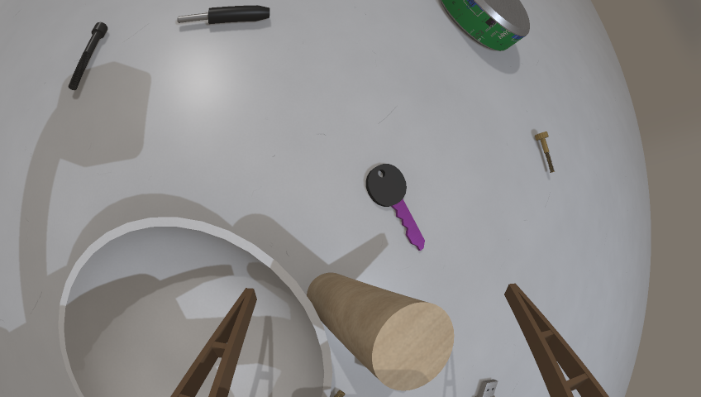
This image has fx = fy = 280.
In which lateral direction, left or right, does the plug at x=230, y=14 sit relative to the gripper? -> left
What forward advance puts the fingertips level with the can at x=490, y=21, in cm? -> ~14.5cm
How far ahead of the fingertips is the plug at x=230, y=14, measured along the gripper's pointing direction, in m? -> ~0.087m
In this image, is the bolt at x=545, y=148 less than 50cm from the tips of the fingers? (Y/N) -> Y
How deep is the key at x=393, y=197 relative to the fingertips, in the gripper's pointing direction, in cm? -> ~6.2cm
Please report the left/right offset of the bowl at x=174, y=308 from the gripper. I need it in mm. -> left by 85mm
